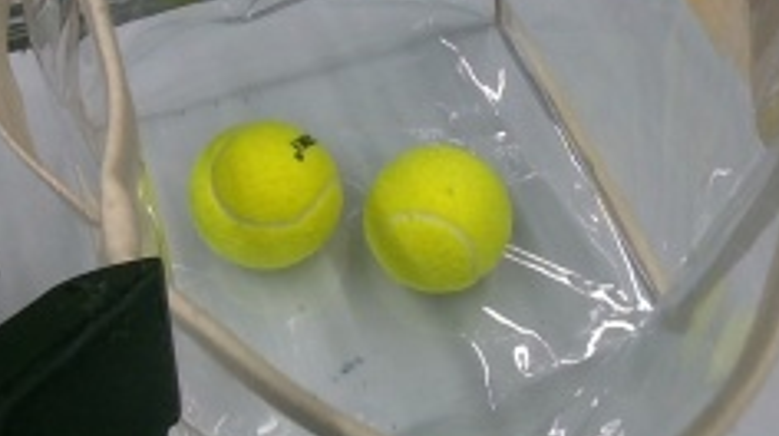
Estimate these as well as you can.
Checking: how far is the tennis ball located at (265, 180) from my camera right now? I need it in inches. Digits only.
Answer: 11.9
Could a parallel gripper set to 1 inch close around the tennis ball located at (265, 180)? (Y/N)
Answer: N.
